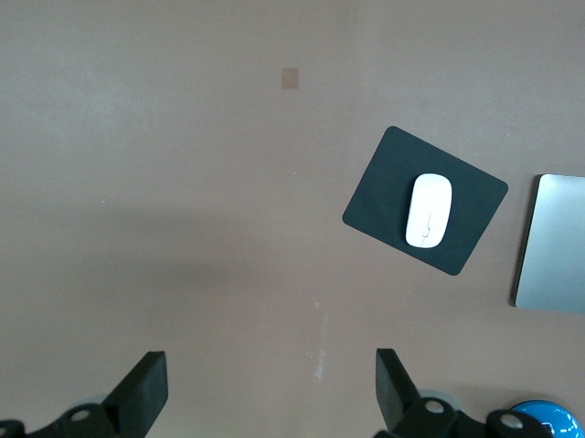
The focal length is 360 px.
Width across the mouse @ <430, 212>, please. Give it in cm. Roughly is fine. I'd estimate 6 cm.
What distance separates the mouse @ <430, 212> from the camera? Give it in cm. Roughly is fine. About 53 cm from the camera.
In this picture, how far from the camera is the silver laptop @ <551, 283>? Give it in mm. The camera is 544 mm from the silver laptop @ <551, 283>.
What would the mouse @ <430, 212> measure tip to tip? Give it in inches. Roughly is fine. About 4 in, I think.
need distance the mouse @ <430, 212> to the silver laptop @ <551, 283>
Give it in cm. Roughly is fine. approx 23 cm
